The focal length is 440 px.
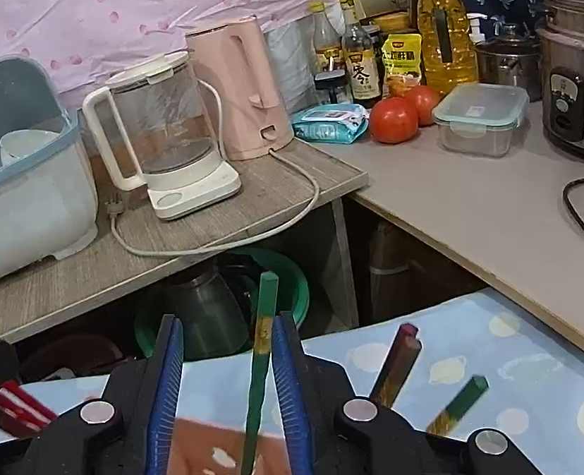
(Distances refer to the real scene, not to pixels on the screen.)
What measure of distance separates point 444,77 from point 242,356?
64.0cm

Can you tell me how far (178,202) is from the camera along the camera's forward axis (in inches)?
24.73

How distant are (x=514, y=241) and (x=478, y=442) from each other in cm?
46.7

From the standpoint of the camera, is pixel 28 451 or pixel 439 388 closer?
pixel 28 451

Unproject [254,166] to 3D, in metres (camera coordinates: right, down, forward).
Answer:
(-0.063, -0.118, 0.729)

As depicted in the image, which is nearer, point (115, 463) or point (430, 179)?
point (115, 463)

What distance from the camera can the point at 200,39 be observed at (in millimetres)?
653

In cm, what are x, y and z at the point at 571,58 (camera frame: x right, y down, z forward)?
(41.3, -24.6, 49.7)

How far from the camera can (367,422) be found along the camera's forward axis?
0.076 m

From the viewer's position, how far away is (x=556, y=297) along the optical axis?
1.271ft

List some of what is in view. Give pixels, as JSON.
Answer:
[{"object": "green chopstick", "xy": [257, 382]}]

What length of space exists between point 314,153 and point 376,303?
1.159ft

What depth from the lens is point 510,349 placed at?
39.4 centimetres

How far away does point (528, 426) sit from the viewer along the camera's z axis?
317mm

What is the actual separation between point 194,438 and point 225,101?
1.891 feet

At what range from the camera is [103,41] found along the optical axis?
2.333 ft

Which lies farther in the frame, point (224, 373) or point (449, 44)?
point (449, 44)

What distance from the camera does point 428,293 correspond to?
2.607 feet
